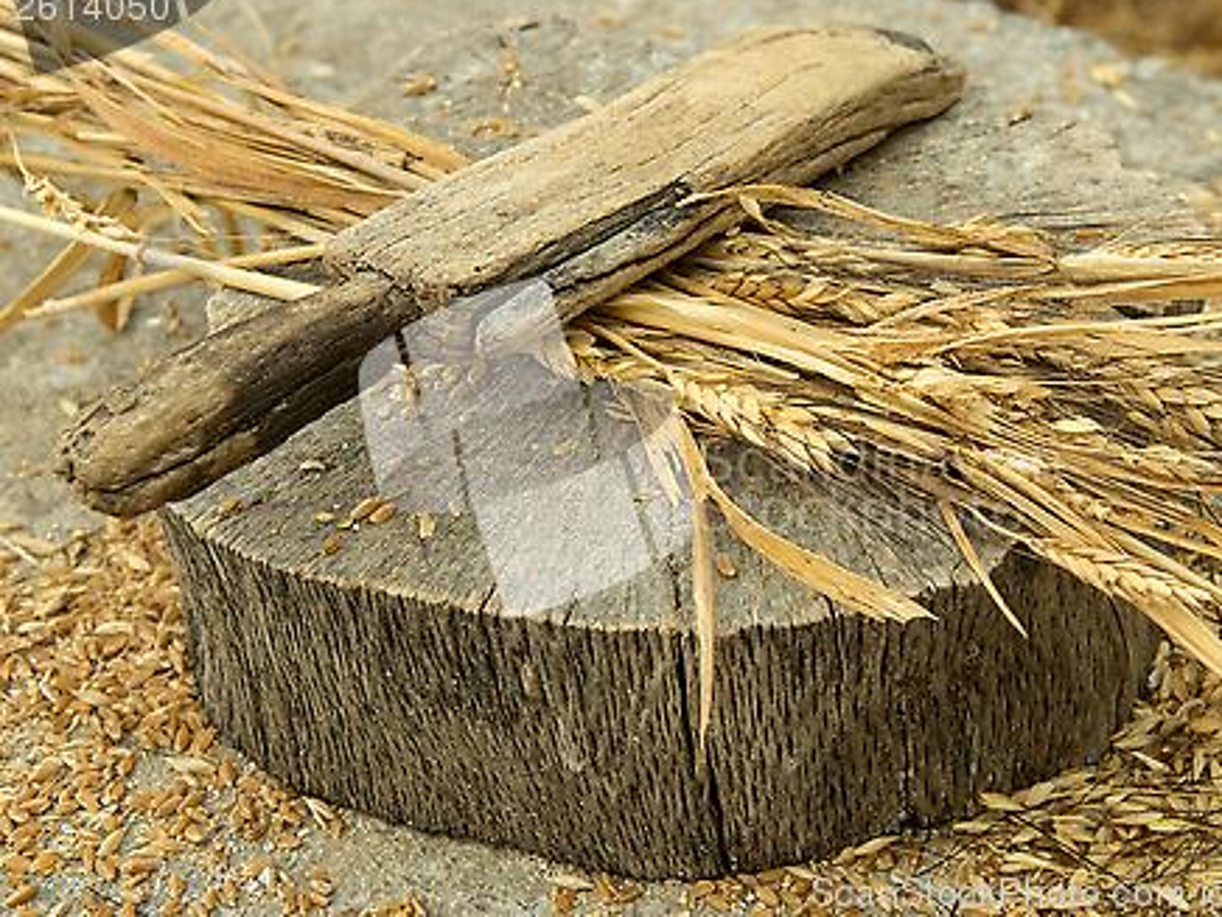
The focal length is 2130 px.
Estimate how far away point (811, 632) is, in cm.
71.8
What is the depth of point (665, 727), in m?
0.739
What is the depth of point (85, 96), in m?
0.819
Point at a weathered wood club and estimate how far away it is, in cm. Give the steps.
Pixel: (511, 236)
Opposite edges: (65, 472), (915, 43)
Size in pixels = sqrt((915 - 65)^2 + (472 - 43)^2) = 952 px
Real size ≈ 34.0 cm
Depth = focal length * real size / size in pixels = 2130 * 34.0 / 952 = 76.1 cm
